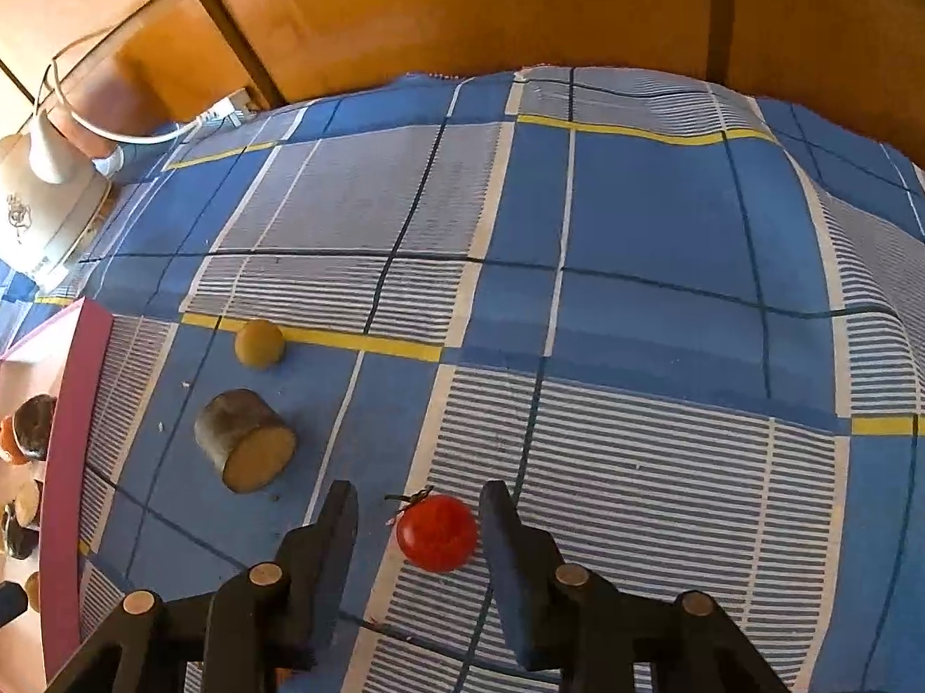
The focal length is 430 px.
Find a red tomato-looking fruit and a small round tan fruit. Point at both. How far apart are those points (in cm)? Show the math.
Red tomato-looking fruit: pixel (435, 528), depth ≈ 12.9 cm
Small round tan fruit: pixel (260, 345), depth ≈ 18.8 cm
Offset in the image plane ≈ 9.9 cm
Depth offset = 18.8 − 12.9 = 5.9 cm
Distance = √(offset in the image plane² + depth offset²) = √(9.9² + 5.9²) = 11.5 cm
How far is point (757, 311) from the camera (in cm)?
13.9
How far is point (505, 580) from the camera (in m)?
0.085
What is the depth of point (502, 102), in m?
0.227
